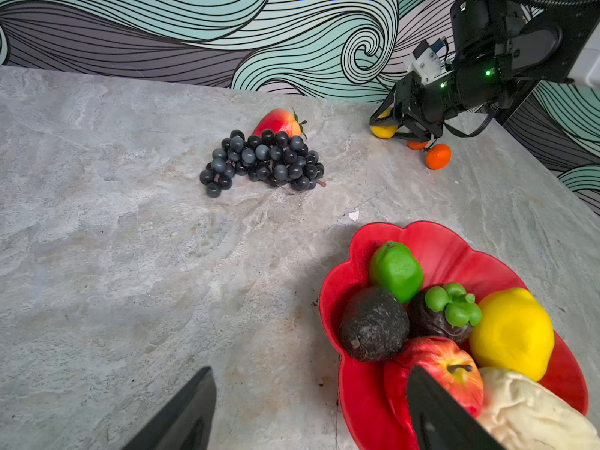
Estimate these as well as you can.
Is the apple seen at (443, 358) farther from the camera than the spot at pixel (525, 204), or is it the other way around?

the spot at pixel (525, 204)

Can you tell how far the fruit bowl seen at (361, 389) is from the camera?

19.9 centimeters

Give the depth of the strawberry seen at (279, 121) relative to the camera.

37.6 centimeters

Find the depth of the spot at pixel (384, 351).

19.8 centimeters

How far does the spot at pixel (125, 41) lie from the point of view of this shot?

43.6 centimeters

Identify the one closer to the camera: the spot at pixel (124, 131) or the spot at pixel (375, 128).

the spot at pixel (124, 131)

Let me know the depth of the spot at pixel (390, 366).

20.9 centimeters

